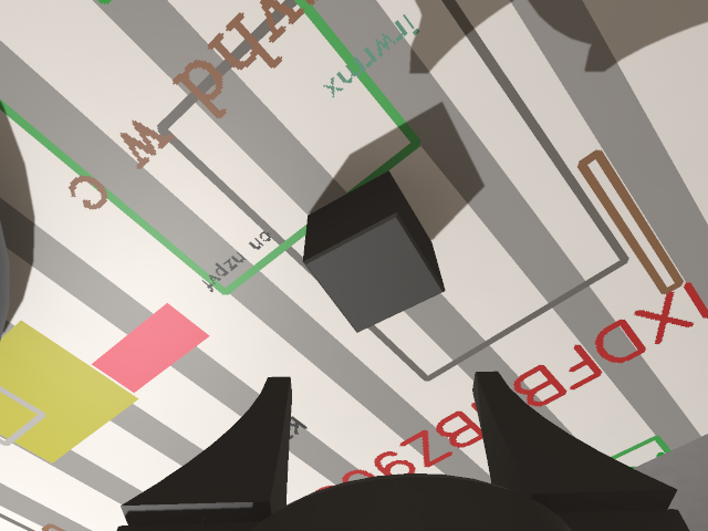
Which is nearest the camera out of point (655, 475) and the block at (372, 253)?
Weighing point (655, 475) against the block at (372, 253) for camera distance, the nearer is the block at (372, 253).
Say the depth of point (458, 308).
Point (458, 308) lies at roughly 24.7 centimeters from the camera.
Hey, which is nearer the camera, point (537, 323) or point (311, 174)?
Between point (537, 323) and point (311, 174), the one more in the foreground is point (311, 174).
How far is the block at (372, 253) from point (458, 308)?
The 3D distance between the block at (372, 253) and point (458, 308) comes to 7.5 centimeters.
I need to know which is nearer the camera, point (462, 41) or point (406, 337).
Of point (462, 41) and point (406, 337), nearest the camera position is point (462, 41).
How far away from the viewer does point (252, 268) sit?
From the viewpoint of this photo, point (252, 268) is 23.3 centimeters away.
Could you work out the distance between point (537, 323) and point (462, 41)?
Measured in 3D, the distance from point (537, 323) to point (462, 41) is 12.9 centimeters.
